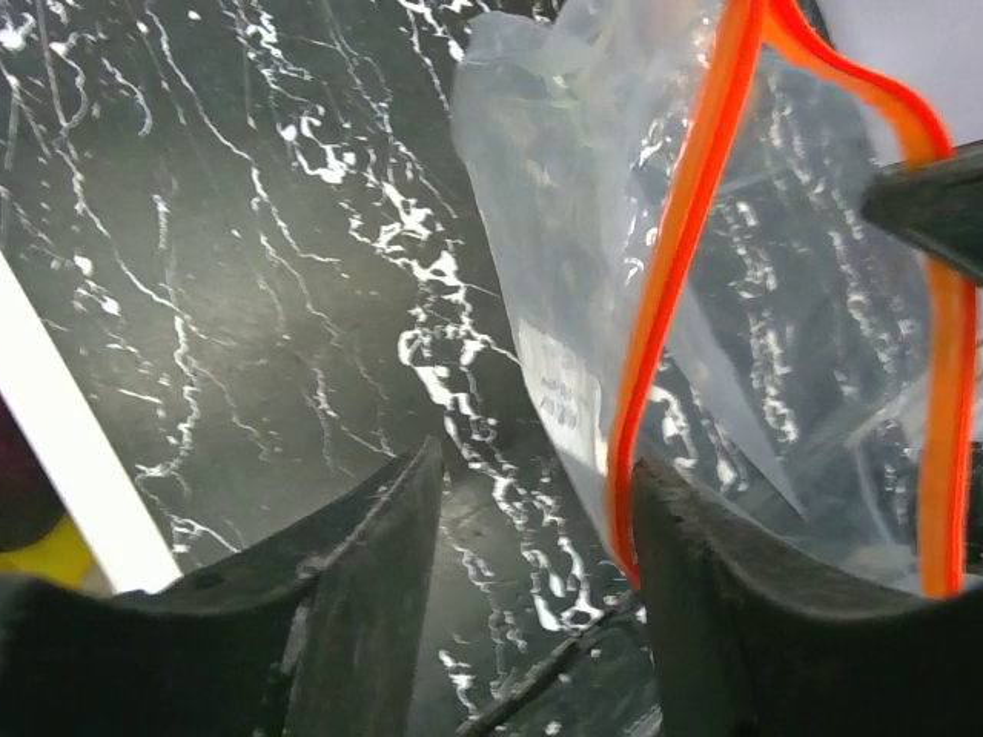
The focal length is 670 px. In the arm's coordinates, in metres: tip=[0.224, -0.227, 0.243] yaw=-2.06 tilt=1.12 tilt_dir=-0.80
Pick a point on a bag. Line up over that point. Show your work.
Bag: at (794, 399)
Where the gripper would land: (305, 470)
Gap right in the picture: about 0.382 m
Gap up in the picture: about 0.061 m
Picture right, in the arm's axes = (cos(yaw), sin(yaw)) = (cos(-2.06), sin(-2.06)) = (-0.470, -0.883)
Picture up, in the arm's axes = (-sin(yaw), cos(yaw)) = (0.883, -0.470)
Move = gap right * picture right + gap up * picture up = 0.382 * (-0.470, -0.883) + 0.061 * (0.883, -0.470) = (-0.126, -0.366) m
Goal = tip + move = (0.224, -0.227) + (-0.126, -0.366) = (0.098, -0.593) m
Length of the move = sqrt((-0.126)^2 + (-0.366)^2) = 0.387 m
Already lined up (within 0.02 m)? 0.387 >= 0.02, so no
